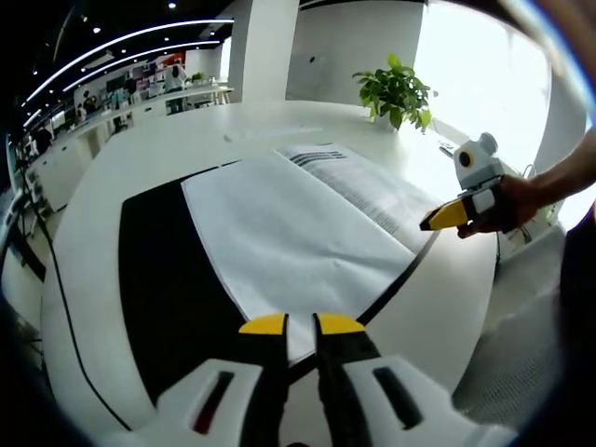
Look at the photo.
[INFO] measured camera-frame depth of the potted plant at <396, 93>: 24.2 inches.
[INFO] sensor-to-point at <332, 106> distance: 40.8 inches.
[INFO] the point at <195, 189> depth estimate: 10.0 inches.
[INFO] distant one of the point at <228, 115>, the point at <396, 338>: The point at <228, 115>.
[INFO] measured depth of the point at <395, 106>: 25.2 inches.
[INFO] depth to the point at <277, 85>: 93.4 inches.
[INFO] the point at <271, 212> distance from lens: 9.1 inches.
